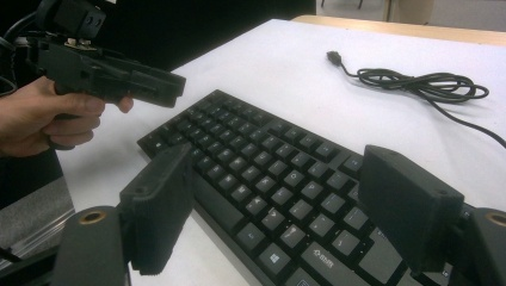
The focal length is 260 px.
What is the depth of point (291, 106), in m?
0.325
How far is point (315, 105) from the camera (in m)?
0.316
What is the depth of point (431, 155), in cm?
22.7
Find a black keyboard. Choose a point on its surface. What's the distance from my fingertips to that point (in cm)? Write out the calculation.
Where the fingertips would meet: at (273, 158), depth ≈ 11.2 cm
Black keyboard: at (278, 178), depth ≈ 21.8 cm
Ahead = object depth - fingertip depth = 21.8 - 11.2 = 10.6 cm
Right of the fingertips ≈ 1.3 cm
Down from the fingertips ≈ 2.3 cm
Straight-line distance = √(ahead² + right² + down²) = √(10.6² + 1.3² + 2.3²) = 10.9 cm
